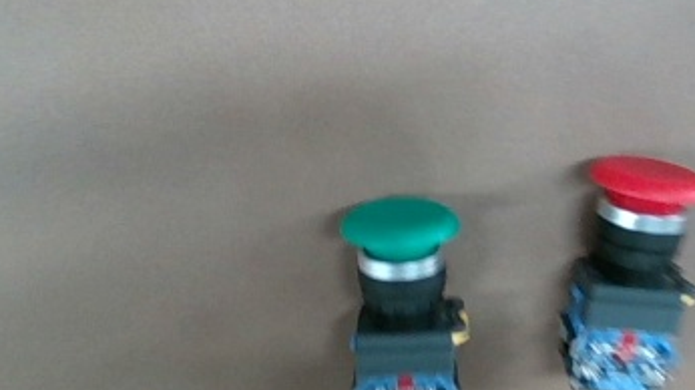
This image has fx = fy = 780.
Query: Which side of the green-capped button located at [402, 226], right or left as the camera sees it, would you poke so that it slides closer to the red-capped button located at [647, 185]?
Result: left
Query: Would rotating the camera to the right push the red-capped button located at [647, 185] further from the centre of view?
Result: no
